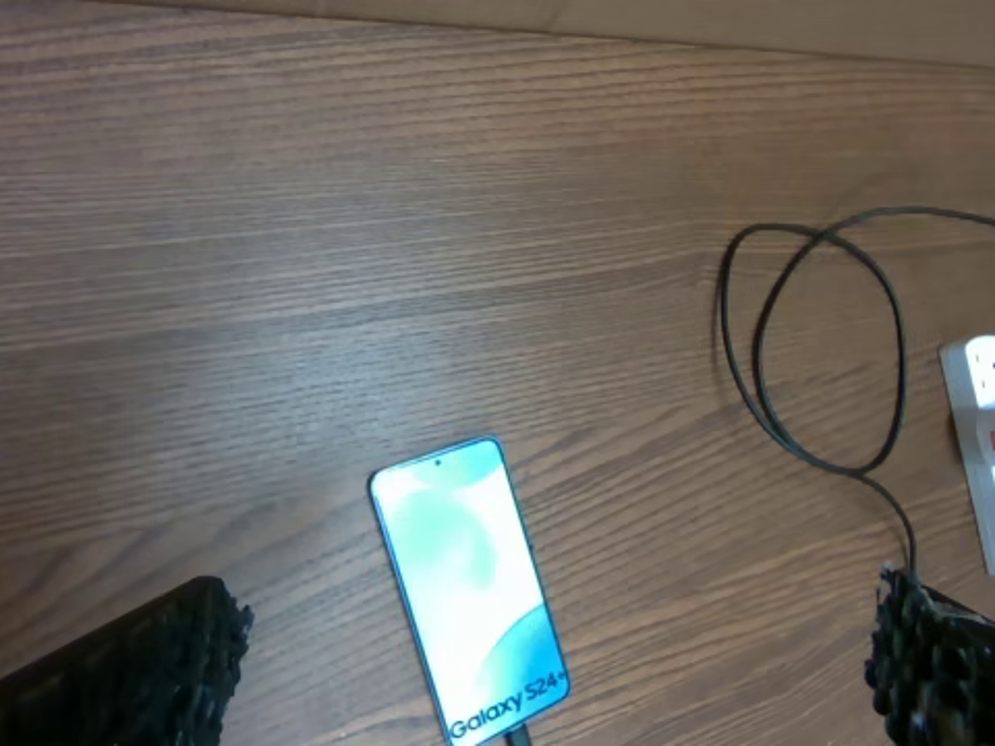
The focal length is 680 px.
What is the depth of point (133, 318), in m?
0.319
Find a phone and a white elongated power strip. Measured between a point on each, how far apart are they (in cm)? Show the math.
Phone: at (444, 498), depth ~ 36.7 cm
White elongated power strip: at (979, 374), depth ~ 56.4 cm
Offset across the image ~ 42.0 cm
Depth offset = 56.4 - 36.7 = 19.7 cm
Total distance = sqrt(offset across the image**2 + depth offset**2) = sqrt(42.0**2 + 19.7**2) = 46.4 cm
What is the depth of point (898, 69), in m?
0.603
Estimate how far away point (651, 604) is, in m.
0.428
